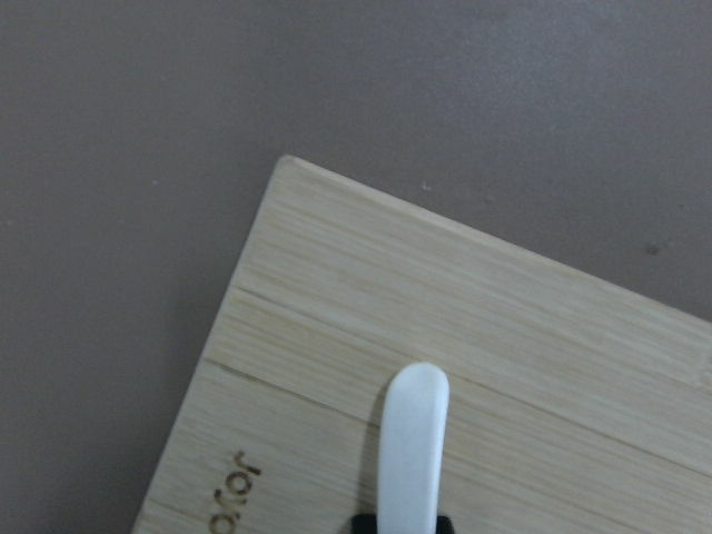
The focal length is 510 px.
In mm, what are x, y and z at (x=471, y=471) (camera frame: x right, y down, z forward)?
(33, 60, 150)

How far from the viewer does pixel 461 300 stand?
14.8 cm

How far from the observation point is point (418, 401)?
0.472ft

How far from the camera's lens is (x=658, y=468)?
150 millimetres

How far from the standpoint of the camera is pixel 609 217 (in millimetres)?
164

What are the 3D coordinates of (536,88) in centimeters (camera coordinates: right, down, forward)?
(5.7, -5.6, 16.3)

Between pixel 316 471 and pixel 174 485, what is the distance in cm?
4.2

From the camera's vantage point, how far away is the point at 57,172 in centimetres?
16.3

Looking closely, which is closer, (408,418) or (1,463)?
(408,418)

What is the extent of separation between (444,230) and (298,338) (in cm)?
5.2

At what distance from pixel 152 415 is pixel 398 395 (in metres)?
0.081

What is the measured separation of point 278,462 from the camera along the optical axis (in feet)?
0.490

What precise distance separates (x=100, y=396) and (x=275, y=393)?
62mm

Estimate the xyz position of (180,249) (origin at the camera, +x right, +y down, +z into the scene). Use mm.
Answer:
(-56, -5, 164)

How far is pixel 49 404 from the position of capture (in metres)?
0.166

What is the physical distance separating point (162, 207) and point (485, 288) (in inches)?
4.06

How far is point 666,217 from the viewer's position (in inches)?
6.47

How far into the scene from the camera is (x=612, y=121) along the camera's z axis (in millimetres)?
163

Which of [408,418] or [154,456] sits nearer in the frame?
[408,418]

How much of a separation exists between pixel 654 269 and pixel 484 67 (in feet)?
0.277

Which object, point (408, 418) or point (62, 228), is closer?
point (408, 418)
